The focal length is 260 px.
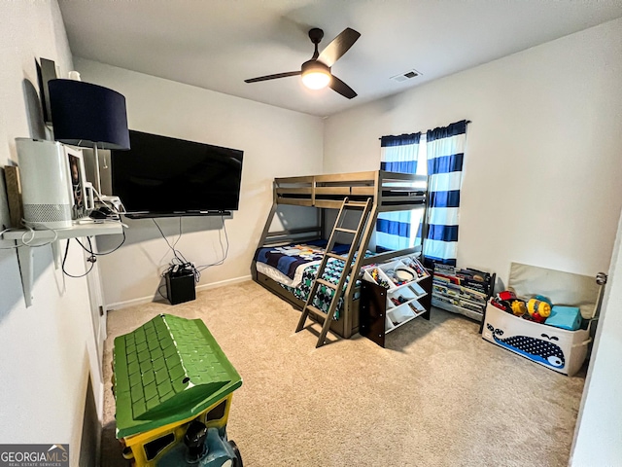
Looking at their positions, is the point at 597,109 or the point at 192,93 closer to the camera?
the point at 597,109

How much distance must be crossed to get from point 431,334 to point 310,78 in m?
2.57

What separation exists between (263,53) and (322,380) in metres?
2.86

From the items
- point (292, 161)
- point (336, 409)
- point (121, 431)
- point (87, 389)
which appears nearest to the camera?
point (121, 431)

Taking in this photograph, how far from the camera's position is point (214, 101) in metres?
3.33

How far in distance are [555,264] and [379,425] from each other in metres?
2.09

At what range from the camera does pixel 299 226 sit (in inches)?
174

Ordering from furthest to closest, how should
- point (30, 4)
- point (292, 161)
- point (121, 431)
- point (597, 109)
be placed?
1. point (292, 161)
2. point (597, 109)
3. point (30, 4)
4. point (121, 431)

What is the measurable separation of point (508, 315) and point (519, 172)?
1.32m

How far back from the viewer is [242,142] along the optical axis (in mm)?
3633

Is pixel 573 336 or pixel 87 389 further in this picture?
pixel 573 336

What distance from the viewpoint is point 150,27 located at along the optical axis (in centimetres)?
207

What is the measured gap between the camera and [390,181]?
256cm

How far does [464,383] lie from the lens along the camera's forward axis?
6.25 feet

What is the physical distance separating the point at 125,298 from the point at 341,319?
8.36 ft

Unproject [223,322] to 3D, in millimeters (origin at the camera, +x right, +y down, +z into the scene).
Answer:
(-928, 938, 2736)

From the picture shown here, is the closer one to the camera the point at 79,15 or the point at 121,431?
the point at 121,431

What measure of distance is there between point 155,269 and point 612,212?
4.46m

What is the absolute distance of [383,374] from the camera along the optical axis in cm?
200

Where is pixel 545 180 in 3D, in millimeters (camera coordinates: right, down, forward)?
(2082, -470, 2301)

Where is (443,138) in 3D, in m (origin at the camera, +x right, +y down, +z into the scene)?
(1.48, -1.05, 2.89)

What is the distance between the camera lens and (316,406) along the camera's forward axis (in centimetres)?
171

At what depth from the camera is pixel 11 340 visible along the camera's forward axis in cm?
56
